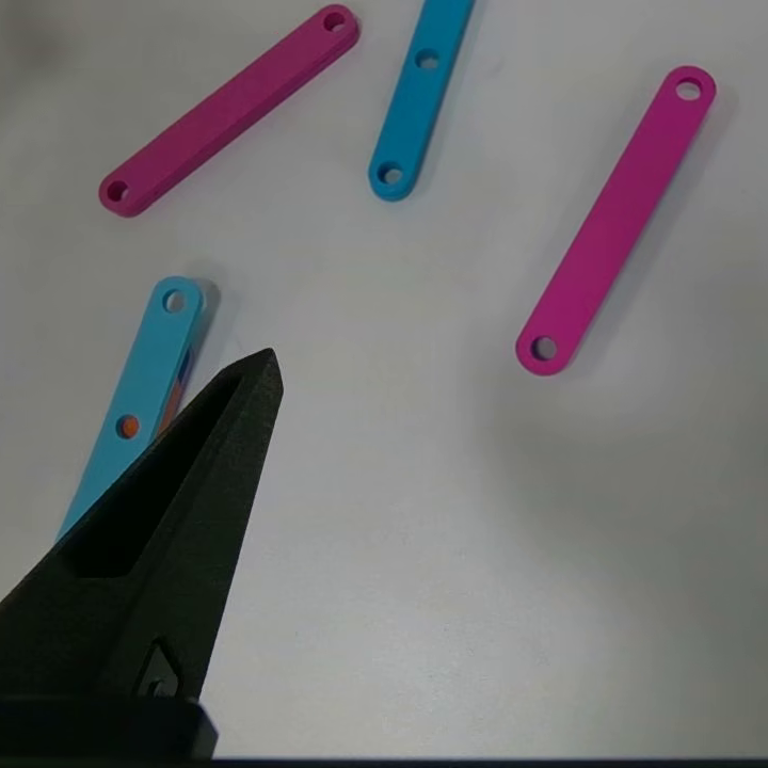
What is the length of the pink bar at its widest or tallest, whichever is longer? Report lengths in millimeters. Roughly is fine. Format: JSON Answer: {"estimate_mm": 130}
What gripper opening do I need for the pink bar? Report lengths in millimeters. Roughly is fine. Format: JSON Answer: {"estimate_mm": 20}
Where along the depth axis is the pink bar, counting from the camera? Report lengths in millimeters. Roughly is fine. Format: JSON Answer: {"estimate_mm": 250}
